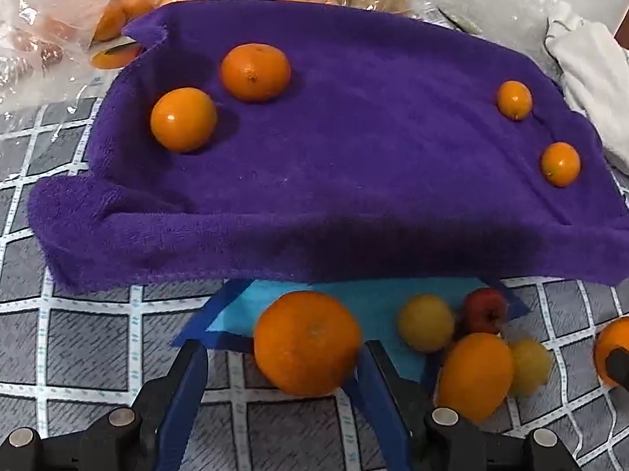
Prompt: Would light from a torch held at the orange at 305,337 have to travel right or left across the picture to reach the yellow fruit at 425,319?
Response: Right.

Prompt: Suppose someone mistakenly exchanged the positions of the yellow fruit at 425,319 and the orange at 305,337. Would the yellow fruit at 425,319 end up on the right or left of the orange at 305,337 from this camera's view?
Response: Left.

